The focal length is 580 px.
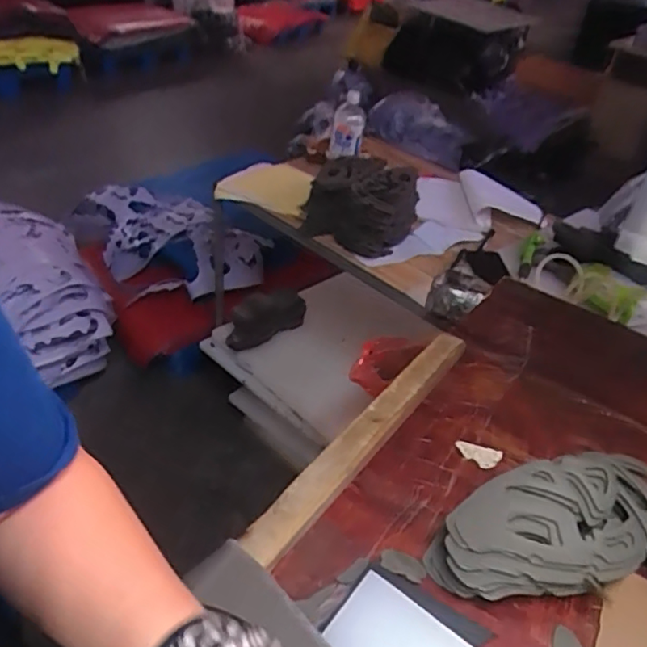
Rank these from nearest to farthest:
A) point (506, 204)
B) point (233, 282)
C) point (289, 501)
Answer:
1. point (289, 501)
2. point (506, 204)
3. point (233, 282)

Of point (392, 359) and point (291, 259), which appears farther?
point (291, 259)

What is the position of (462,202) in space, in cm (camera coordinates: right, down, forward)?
(33.9, -29.6, 142.3)

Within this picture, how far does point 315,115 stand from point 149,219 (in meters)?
0.970

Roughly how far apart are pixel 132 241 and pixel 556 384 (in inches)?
56.35

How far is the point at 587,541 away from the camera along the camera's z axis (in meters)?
0.480

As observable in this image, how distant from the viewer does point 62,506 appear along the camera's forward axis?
0.337m

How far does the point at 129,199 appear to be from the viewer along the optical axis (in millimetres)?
1830

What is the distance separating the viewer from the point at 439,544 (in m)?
0.500

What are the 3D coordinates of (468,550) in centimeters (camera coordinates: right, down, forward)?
(11.5, 17.9, 46.2)

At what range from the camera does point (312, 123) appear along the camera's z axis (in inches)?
96.77

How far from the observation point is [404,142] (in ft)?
8.145

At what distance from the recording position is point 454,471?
1.885ft

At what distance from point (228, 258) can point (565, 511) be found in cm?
140.2

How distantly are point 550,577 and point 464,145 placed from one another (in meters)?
2.343

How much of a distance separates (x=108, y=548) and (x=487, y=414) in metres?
0.421

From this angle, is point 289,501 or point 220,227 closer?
point 289,501

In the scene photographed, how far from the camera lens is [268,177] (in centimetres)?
134.0

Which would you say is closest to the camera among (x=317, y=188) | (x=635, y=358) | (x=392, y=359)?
(x=635, y=358)

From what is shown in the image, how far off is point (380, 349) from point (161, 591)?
0.773m

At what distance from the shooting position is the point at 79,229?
183.2cm

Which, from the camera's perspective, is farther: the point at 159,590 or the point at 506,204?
the point at 506,204

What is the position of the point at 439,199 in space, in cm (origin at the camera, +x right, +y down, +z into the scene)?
(28.2, -30.0, 141.3)
